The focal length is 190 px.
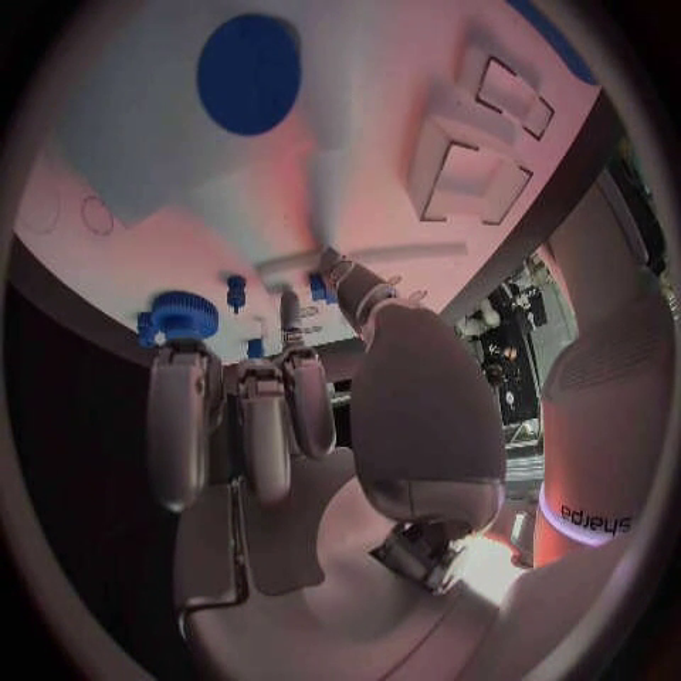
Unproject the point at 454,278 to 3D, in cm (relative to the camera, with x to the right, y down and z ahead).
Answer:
(13.3, -5.4, 18.6)

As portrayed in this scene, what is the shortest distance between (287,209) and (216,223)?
41mm

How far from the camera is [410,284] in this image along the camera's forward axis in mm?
173

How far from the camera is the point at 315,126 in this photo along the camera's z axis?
6.2 centimetres

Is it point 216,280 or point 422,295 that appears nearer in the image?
point 216,280

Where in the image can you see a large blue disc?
[248, 73]

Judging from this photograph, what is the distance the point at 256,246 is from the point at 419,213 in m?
0.099

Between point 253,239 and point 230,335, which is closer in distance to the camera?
point 253,239

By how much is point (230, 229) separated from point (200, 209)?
2.0 cm

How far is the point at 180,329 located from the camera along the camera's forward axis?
12.4cm

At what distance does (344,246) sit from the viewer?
0.419ft

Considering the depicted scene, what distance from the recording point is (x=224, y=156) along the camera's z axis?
0.196 ft

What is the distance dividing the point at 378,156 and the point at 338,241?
0.053 metres

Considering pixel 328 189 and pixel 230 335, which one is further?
pixel 230 335

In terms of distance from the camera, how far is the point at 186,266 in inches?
4.04

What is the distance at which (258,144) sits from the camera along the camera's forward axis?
0.200 feet

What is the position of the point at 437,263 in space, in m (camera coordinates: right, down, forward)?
(0.091, -0.054, 0.151)

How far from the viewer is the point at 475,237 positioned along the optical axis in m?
0.137
